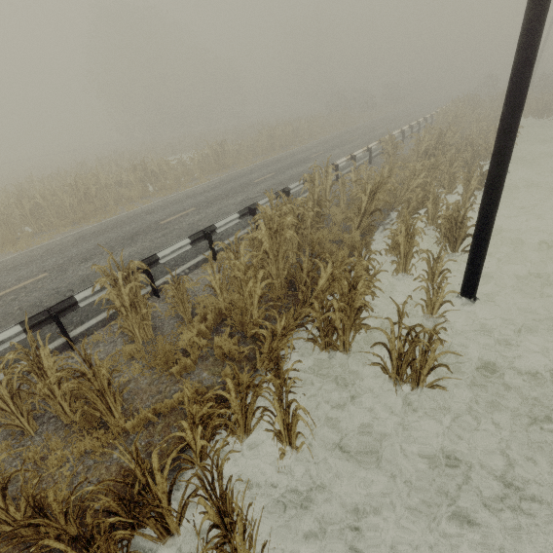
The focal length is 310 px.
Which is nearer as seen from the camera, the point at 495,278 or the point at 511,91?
the point at 511,91

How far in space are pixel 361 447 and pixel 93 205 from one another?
1620cm

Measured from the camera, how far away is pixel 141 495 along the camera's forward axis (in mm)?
3003

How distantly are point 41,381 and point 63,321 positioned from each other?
2.95m

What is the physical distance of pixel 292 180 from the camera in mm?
15025

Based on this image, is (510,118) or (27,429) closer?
(27,429)

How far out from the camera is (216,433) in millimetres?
3858

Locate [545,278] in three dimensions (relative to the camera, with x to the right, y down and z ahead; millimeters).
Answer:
(6315, 49, 7488)

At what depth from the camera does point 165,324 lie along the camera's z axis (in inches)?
257

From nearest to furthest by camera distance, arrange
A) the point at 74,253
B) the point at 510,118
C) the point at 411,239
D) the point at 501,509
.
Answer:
the point at 501,509
the point at 510,118
the point at 411,239
the point at 74,253

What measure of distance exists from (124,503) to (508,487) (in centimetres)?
432

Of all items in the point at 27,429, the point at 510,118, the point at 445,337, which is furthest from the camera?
the point at 445,337

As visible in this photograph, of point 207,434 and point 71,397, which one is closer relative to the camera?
point 207,434

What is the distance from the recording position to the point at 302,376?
5.58m

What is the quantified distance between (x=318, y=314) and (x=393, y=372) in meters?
1.46

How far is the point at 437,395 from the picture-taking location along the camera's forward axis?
5.01 m

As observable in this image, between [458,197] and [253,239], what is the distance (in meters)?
10.2

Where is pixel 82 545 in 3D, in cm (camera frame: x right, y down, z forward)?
(-164, 226, 260)

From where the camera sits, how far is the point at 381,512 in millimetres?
3732
